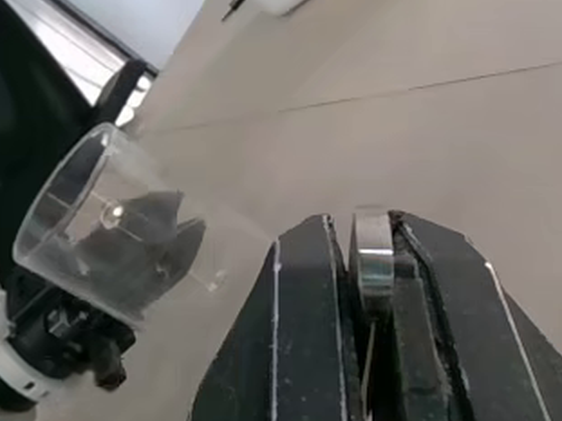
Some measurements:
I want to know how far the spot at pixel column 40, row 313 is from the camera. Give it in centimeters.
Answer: approx. 32.4cm
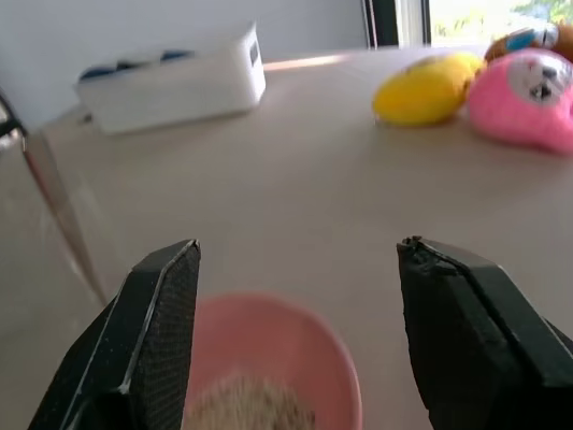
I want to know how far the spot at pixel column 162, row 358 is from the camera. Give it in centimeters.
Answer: approx. 6.7cm
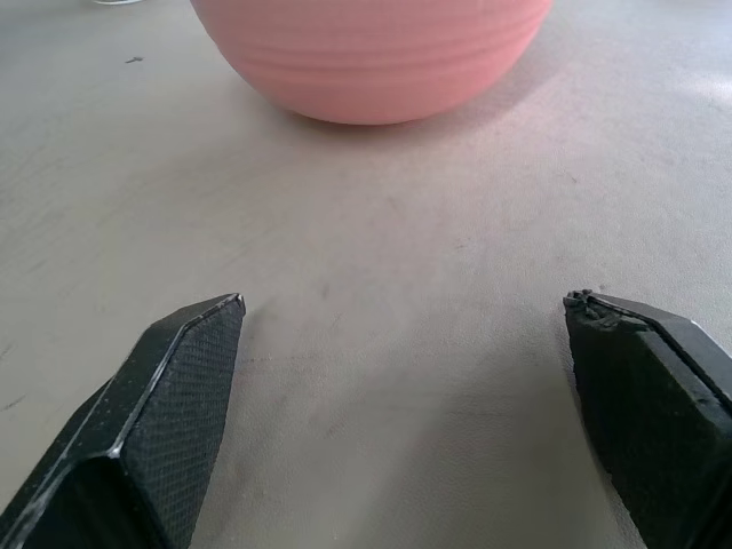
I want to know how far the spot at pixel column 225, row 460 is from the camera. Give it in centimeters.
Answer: approx. 9.1cm
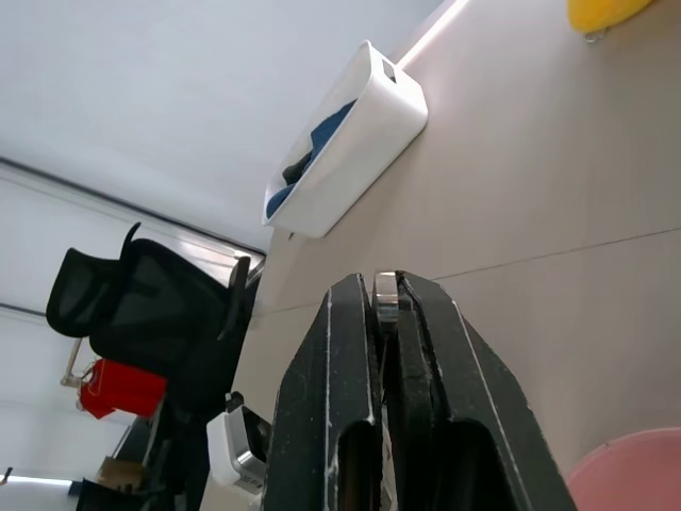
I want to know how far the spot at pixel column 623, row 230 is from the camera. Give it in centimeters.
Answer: approx. 25.3cm
